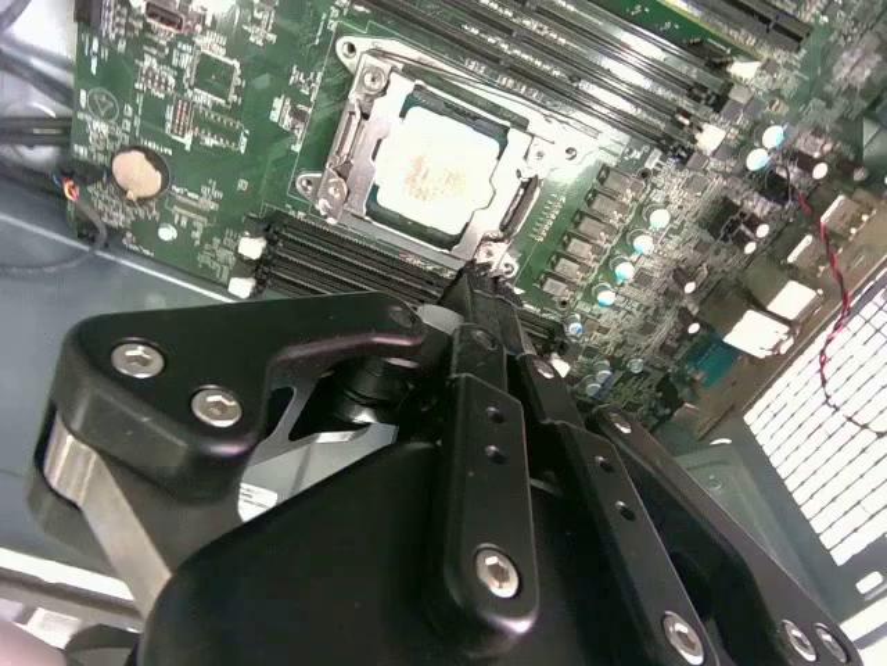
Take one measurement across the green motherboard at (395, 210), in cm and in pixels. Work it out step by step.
Real span ≈ 32.0 cm
Opposite edges: (97, 210), (872, 210)
Apparent span = 872 − 97 = 775 px
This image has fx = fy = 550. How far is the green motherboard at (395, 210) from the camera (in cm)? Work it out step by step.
Depth = focal length × real span / apparent span = 550 × 32.0 / 775 = 22.7 cm
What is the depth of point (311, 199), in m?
0.23
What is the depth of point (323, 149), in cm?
22.3
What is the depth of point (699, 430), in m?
0.26
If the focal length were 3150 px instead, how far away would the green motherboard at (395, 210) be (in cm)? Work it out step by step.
Depth = focal length × real span / apparent span = 3150 × 32.0 / 775 = 130.1 cm
